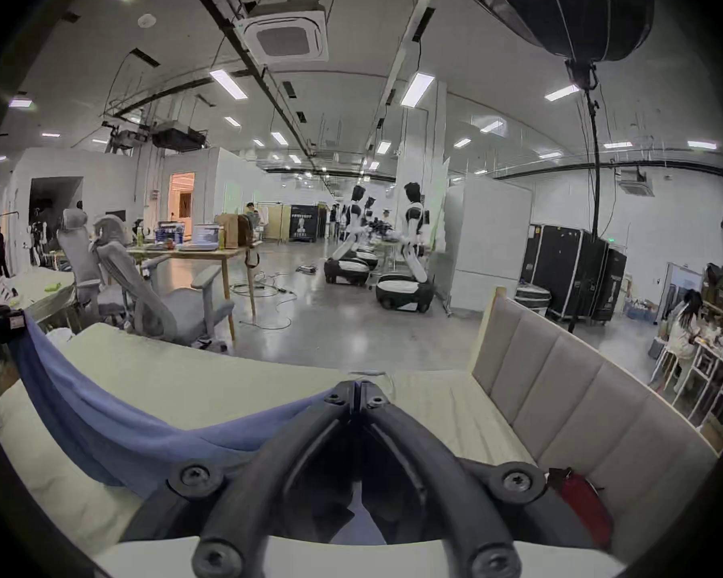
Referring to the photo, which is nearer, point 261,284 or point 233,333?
point 233,333

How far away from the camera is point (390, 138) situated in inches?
224.25

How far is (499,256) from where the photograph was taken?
99.38 inches

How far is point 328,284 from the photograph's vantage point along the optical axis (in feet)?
11.356

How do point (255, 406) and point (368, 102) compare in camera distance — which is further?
point (368, 102)

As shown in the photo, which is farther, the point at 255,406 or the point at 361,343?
the point at 361,343

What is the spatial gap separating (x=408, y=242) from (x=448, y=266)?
77.7 centimetres

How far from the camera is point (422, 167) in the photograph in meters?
4.957

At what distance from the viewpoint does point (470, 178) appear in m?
2.319

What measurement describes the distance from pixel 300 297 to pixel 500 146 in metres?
7.344

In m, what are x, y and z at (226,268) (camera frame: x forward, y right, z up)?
(1.547, -1.025, 0.152)

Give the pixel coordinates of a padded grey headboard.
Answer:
(582, 384)

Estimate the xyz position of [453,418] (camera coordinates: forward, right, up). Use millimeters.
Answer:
(609, 289, -407)

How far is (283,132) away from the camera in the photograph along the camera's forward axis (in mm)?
5833

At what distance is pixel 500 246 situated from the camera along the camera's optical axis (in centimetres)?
248.8

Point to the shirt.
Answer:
[115, 413]

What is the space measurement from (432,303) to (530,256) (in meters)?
2.252

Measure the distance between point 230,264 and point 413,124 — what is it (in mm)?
5299

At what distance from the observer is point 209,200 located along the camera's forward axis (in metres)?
5.351
